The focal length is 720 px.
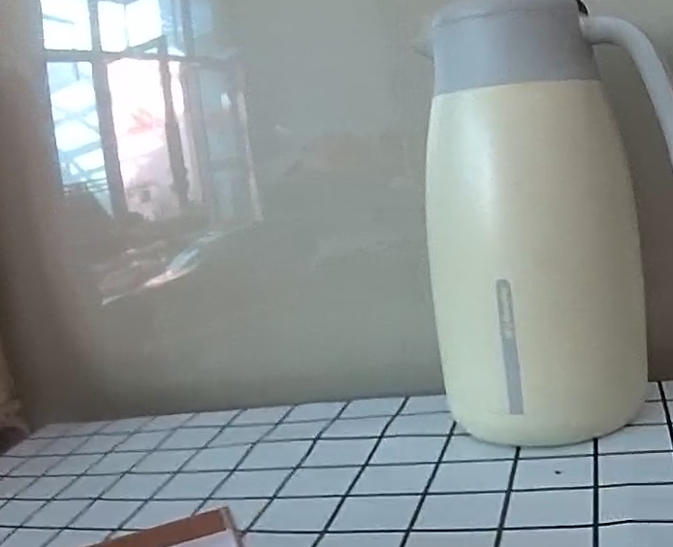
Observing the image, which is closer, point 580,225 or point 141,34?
point 580,225

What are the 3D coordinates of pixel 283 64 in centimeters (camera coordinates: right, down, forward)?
(-4.9, -17.2, 57.9)

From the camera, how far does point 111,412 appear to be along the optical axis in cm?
69.6

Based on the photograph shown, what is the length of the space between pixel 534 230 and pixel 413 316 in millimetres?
195

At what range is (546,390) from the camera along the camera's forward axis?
0.400m

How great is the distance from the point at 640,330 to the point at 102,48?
0.527 meters

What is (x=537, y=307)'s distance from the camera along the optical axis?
396mm

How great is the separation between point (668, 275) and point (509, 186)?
0.187 m

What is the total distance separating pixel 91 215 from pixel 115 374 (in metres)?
0.154

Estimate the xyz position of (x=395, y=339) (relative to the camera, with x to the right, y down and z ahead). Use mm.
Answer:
(47, 54, 581)

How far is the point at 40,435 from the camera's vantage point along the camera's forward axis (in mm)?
651

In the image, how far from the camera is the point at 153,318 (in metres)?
0.659

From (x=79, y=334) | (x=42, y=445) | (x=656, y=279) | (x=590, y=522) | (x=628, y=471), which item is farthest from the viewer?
(x=79, y=334)

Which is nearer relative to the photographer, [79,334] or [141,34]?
[141,34]

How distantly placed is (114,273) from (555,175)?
43.2cm

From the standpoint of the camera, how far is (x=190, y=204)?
0.627 meters

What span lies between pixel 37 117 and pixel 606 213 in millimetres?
545

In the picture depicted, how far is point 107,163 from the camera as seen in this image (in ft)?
2.138

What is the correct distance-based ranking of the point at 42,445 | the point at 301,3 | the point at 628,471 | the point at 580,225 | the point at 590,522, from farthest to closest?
the point at 42,445 > the point at 301,3 > the point at 580,225 > the point at 628,471 > the point at 590,522

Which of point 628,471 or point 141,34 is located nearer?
point 628,471

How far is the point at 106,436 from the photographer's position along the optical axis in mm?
600

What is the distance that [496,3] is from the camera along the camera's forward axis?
0.390 metres

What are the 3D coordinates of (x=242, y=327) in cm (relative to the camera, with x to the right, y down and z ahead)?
(-8.2, 4.4, 62.8)
